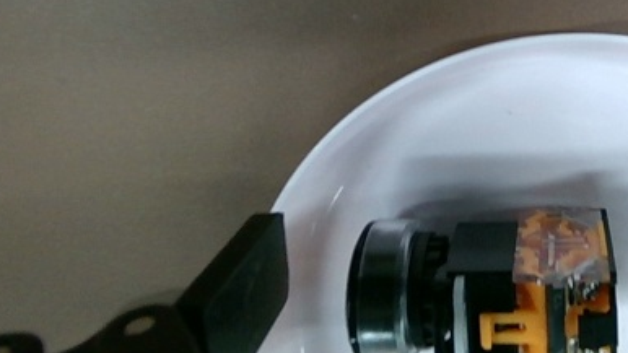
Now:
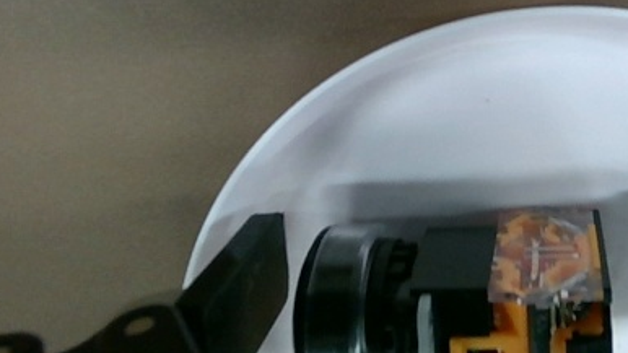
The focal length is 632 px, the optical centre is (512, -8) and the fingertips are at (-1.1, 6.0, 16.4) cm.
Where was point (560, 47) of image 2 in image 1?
[573, 67]
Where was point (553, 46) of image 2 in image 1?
[567, 66]
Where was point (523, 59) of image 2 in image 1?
[541, 77]
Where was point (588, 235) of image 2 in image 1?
[596, 229]
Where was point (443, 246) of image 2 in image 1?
[472, 238]
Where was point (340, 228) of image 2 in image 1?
[383, 222]
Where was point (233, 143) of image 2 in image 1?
[288, 150]
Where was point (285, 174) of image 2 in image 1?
[337, 175]
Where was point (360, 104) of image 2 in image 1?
[401, 116]
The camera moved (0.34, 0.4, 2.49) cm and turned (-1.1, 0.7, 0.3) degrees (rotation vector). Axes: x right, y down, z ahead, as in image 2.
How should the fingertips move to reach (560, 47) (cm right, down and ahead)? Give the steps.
Same point in image 1: (573, 67)
Lens distortion: small
Without the rotation = (573, 67) rotated by (1.1, -0.7, -0.3) degrees = (565, 54)
Parallax in y = 54 - 47 = 7 px, too small to triangulate
Estimated depth ≈ 14.6 cm
Right of the camera = (x - centre x) * depth / focal length = (560 - 512) * 14.6 / 632 = 1.1 cm
Down from the camera = (y - centre y) * depth / focal length = (47 - (-8)) * 14.6 / 632 = 1.3 cm
From the fingertips = (right, down, depth) - fingertips = (1.1, 1.3, 14.6) - (-1.1, 6.0, 16.4) = (2.2, -4.7, -1.8) cm
If I closed now, would that point be between the fingertips? no
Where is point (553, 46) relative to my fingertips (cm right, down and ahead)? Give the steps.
Same point in image 1: (567, 66)
Lens distortion: small
Without the rotation = (567, 66) rotated by (1.1, -0.7, -0.3) degrees = (559, 53)
Parallax in y = 53 - 46 = 7 px, too small to triangulate
Estimated depth ≈ 14.6 cm
Right of the camera = (x - centre x) * depth / focal length = (553 - 512) * 14.6 / 632 = 0.9 cm
Down from the camera = (y - centre y) * depth / focal length = (46 - (-8)) * 14.6 / 632 = 1.2 cm
From the fingertips = (right, down, depth) - fingertips = (0.9, 1.2, 14.6) - (-1.1, 6.0, 16.4) = (2.0, -4.8, -1.8) cm
If I closed now, would that point be between the fingertips? no
